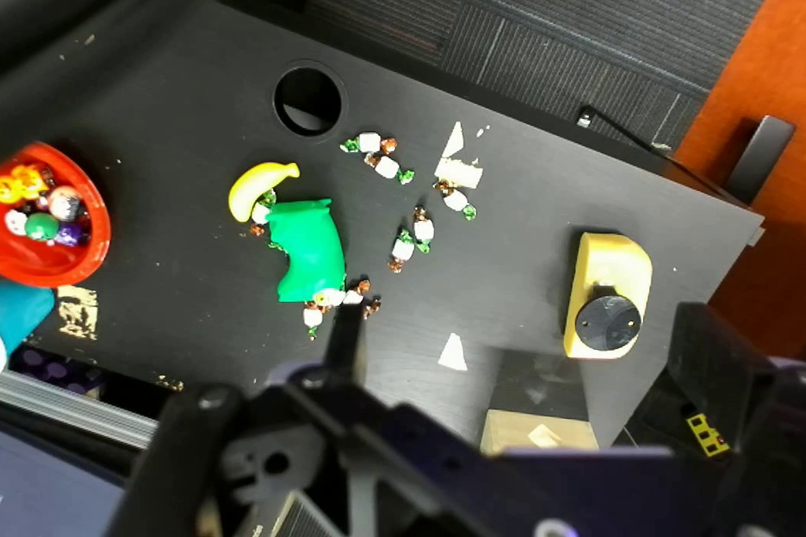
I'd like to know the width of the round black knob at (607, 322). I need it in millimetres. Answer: 70 mm
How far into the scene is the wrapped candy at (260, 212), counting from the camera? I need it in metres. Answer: 0.653 m
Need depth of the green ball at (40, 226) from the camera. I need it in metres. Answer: 0.616 m
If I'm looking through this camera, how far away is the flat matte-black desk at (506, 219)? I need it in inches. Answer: 26.2 in
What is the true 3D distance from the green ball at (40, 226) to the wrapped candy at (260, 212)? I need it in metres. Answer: 0.232 m
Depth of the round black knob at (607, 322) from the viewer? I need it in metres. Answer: 0.622 m
